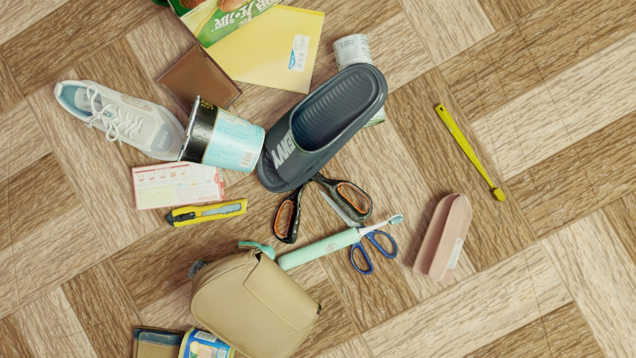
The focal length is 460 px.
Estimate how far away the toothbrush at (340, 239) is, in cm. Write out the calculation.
Edges: (279, 265), (402, 215)
True span across the view ≈ 22.2 cm
Apparent span = sqrt((402 - 279)^2 + (265 - 215)^2) = 133 px
Distance from the camera = focal length * true span / apparent span = 460 * 22.2 / 133 = 76.8 cm
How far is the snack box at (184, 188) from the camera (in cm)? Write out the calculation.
Edges: (133, 188), (223, 178)
True span across the view ≈ 15.7 cm
Apparent span = sqrt((223 - 133)^2 + (188 - 178)^2) = 91 px
Distance from the camera = focal length * true span / apparent span = 460 * 15.7 / 91 = 79.4 cm
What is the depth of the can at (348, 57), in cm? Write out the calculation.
Edges: (347, 35), (370, 126)
True span across the view ≈ 15.4 cm
Apparent span = sqrt((370 - 347)^2 + (126 - 35)^2) = 94 px
Distance from the camera = focal length * true span / apparent span = 460 * 15.4 / 94 = 75.4 cm
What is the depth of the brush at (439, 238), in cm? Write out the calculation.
Edges: (461, 193), (431, 279)
True span across the view ≈ 14.6 cm
Apparent span = sqrt((461 - 431)^2 + (279 - 193)^2) = 91 px
Distance from the camera = focal length * true span / apparent span = 460 * 14.6 / 91 = 73.8 cm
